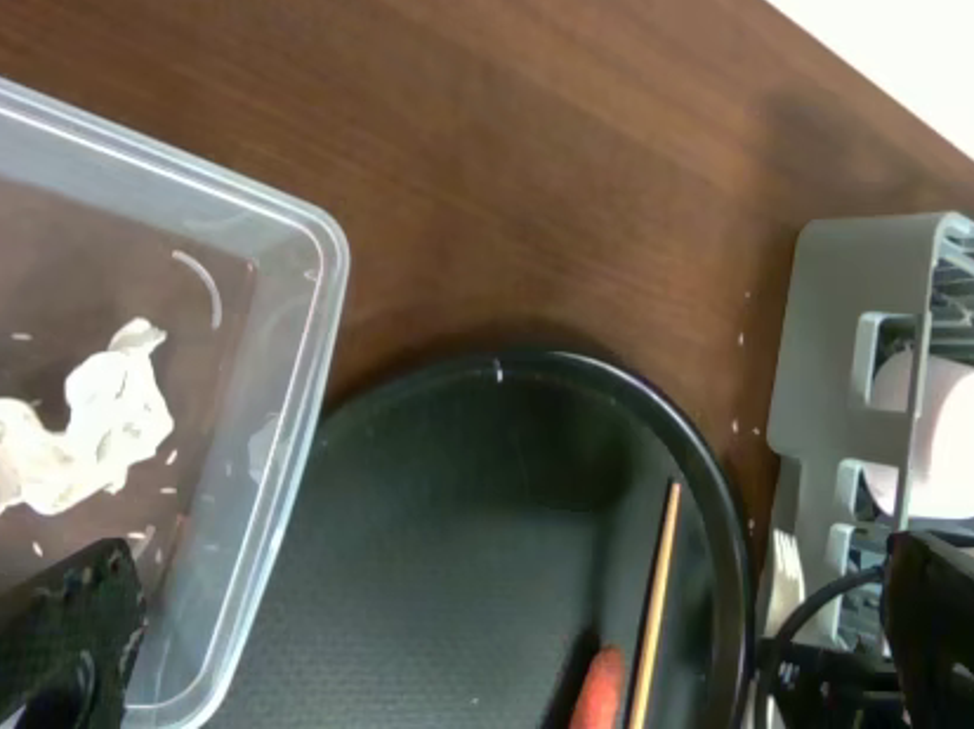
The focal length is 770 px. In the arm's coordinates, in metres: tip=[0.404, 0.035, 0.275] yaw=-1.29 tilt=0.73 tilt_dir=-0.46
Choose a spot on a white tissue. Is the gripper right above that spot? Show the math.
White tissue: pixel (36, 468)
Going straight down, the gripper lands at: (185, 410)
Gap right in the picture ~ -0.056 m
Gap up in the picture ~ -0.019 m
Picture right, in the arm's axes = (cos(yaw), sin(yaw)) = (cos(-1.29), sin(-1.29)) = (0.277, -0.961)
Picture up, in the arm's axes = (-sin(yaw), cos(yaw)) = (0.961, 0.277)
Move = gap right * picture right + gap up * picture up = -0.056 * (0.277, -0.961) + (-0.019) * (0.961, 0.277) = (-0.034, 0.049) m
New position = tip + move = (0.404, 0.035) + (-0.034, 0.049) = (0.370, 0.084) m
Distance to move = sqrt((-0.034)**2 + 0.049**2) = 0.060 m
Lined up (within 0.02 m)? 0.060 >= 0.02, so no
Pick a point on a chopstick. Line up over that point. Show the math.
Chopstick: pixel (670, 503)
Going straight down, the gripper lands at: (185, 410)
Gap right in the picture ~ 0.288 m
Gap up in the picture ~ -0.067 m
Picture right, in the arm's axes = (cos(yaw), sin(yaw)) = (cos(-1.29), sin(-1.29)) = (0.277, -0.961)
Picture up, in the arm's axes = (-sin(yaw), cos(yaw)) = (0.961, 0.277)
Move = gap right * picture right + gap up * picture up = 0.288 * (0.277, -0.961) + (-0.067) * (0.961, 0.277) = (0.015, -0.295) m
New position = tip + move = (0.404, 0.035) + (0.015, -0.295) = (0.419, -0.260) m
Distance to move = sqrt(0.015**2 + (-0.295)**2) = 0.295 m
Lined up before the move (within 0.02 m)? 0.295 >= 0.02, so no
